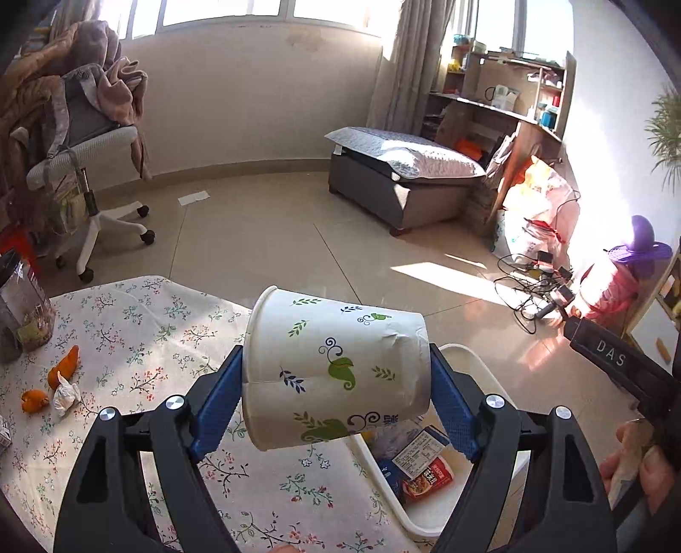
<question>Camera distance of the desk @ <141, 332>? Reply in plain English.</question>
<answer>Approximately 0.309 m.</answer>
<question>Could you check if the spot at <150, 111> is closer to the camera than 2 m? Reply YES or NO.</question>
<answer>YES.</answer>
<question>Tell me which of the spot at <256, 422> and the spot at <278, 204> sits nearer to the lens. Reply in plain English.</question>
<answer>The spot at <256, 422> sits closer.</answer>
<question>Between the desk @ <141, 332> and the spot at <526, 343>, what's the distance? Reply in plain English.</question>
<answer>roughly 1.051 m</answer>
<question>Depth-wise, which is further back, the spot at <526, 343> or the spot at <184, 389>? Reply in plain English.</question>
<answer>The spot at <526, 343>, I'd say.</answer>
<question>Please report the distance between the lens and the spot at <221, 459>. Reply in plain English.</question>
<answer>I'd estimate 0.205 m.</answer>
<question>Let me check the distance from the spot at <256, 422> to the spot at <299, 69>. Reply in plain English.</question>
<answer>Roughly 1.789 m in a straight line.</answer>
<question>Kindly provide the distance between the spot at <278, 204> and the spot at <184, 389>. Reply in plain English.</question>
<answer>I'd say 1.125 m.</answer>
